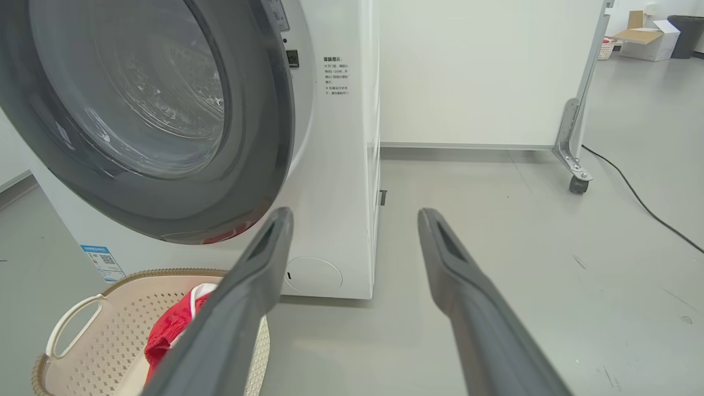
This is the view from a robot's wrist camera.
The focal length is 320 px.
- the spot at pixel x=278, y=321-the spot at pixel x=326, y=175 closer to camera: the spot at pixel x=326, y=175
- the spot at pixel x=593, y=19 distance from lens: 83.3 cm
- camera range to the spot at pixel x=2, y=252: 81.6 cm
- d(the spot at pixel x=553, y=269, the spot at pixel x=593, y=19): 66.2 cm
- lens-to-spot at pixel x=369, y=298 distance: 61.9 cm
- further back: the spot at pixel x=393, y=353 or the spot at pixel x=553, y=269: the spot at pixel x=553, y=269
